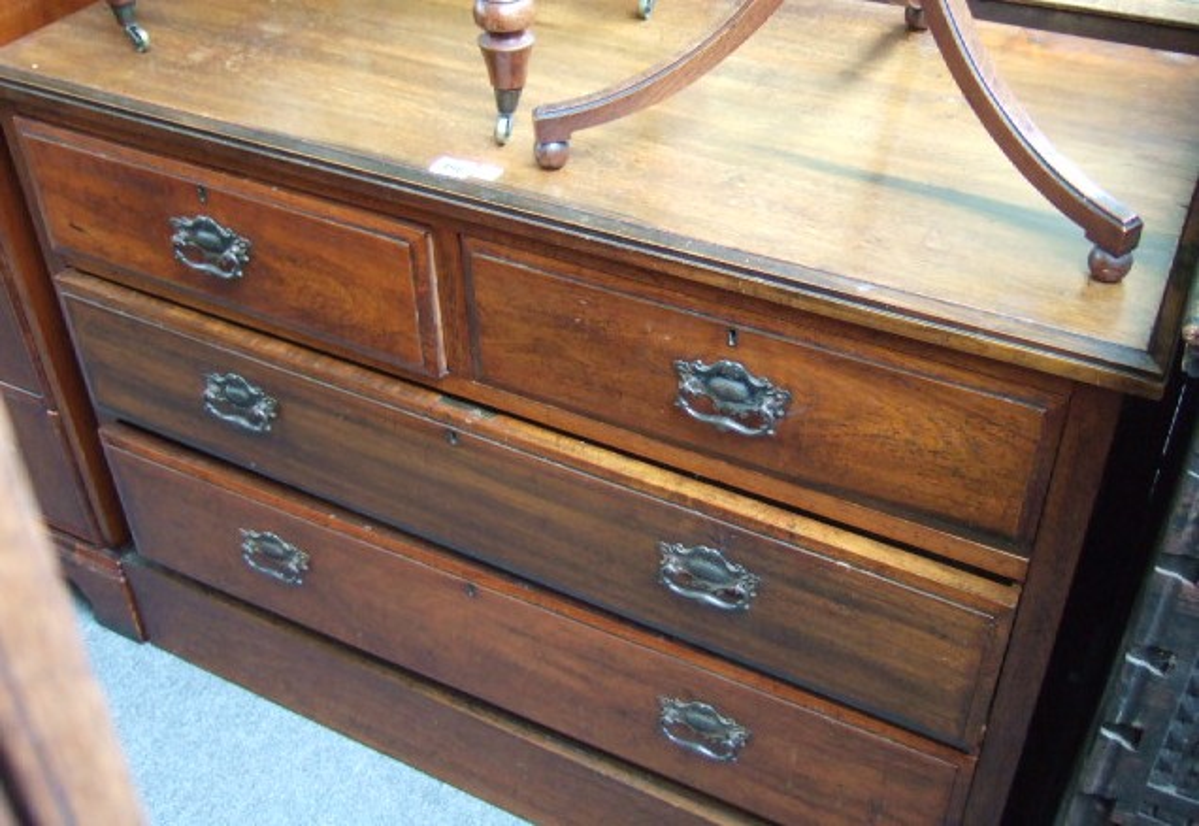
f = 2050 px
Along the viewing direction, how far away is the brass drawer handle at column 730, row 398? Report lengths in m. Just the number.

1.75

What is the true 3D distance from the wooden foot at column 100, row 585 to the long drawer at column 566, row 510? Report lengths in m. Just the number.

0.73

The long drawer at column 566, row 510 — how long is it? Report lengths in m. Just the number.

0.93

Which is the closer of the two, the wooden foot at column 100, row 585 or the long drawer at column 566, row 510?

long drawer

